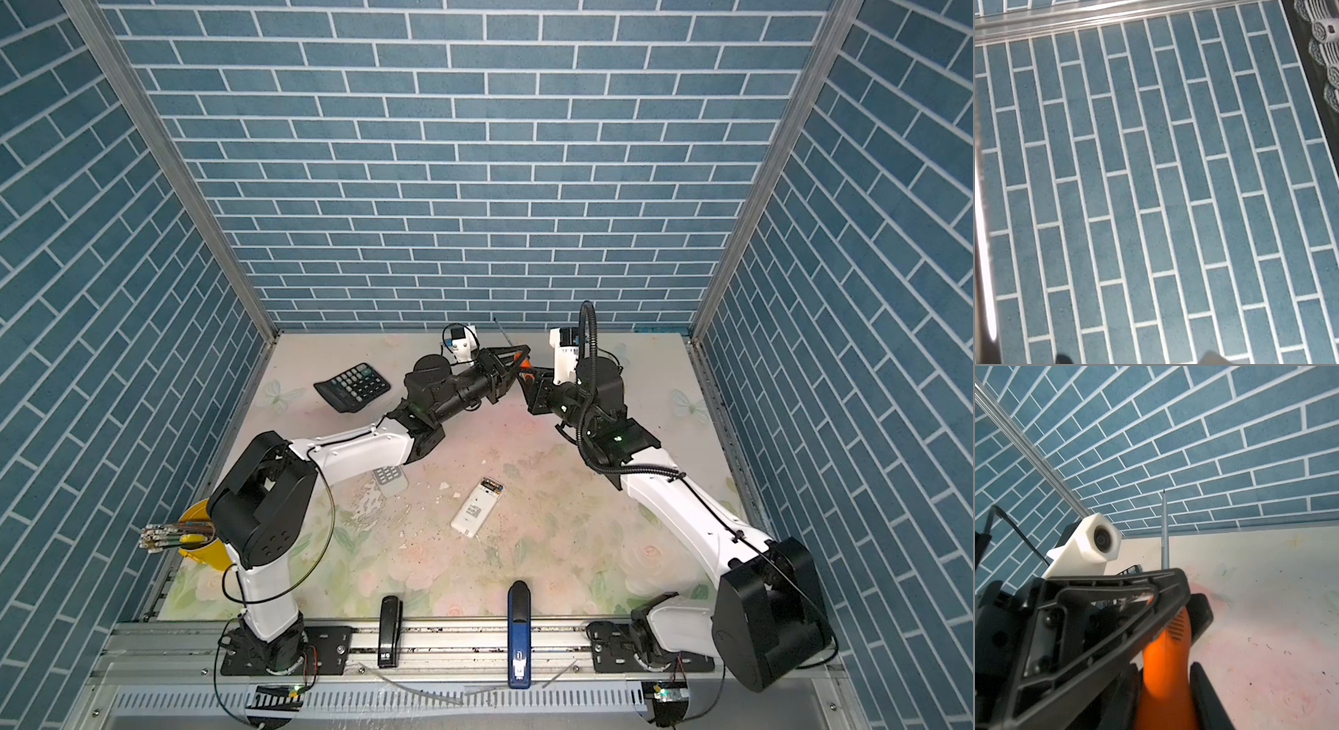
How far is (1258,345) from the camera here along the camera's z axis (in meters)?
0.69

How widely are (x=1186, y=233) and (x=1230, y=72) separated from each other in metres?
0.27

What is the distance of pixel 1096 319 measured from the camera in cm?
60.3

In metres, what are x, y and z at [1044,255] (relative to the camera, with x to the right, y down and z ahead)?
(-0.173, 0.110, 0.585)

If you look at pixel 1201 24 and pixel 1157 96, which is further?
pixel 1201 24

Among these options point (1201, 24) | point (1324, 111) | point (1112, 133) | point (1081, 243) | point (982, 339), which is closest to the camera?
point (982, 339)

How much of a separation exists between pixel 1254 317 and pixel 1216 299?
0.06 m

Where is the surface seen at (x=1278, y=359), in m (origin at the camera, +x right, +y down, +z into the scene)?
(0.161, 0.243, 0.695)

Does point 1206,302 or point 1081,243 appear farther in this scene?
point 1206,302

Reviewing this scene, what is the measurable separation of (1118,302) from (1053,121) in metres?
0.28

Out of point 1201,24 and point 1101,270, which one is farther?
point 1201,24

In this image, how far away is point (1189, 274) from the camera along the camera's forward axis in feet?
2.17

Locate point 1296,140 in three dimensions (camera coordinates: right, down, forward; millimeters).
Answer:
(208, -67, 754)

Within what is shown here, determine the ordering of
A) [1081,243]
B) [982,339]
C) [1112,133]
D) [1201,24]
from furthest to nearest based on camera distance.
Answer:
1. [1201,24]
2. [1112,133]
3. [1081,243]
4. [982,339]

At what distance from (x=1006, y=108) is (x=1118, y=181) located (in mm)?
216

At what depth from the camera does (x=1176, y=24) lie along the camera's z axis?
70.9 cm

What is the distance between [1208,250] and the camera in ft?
2.23

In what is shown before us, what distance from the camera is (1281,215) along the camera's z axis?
2.385ft

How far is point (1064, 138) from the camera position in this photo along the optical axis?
617mm

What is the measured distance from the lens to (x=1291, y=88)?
0.76 m

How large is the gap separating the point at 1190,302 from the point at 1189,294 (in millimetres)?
11

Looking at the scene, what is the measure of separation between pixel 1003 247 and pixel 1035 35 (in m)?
0.34

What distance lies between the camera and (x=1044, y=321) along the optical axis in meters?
0.57
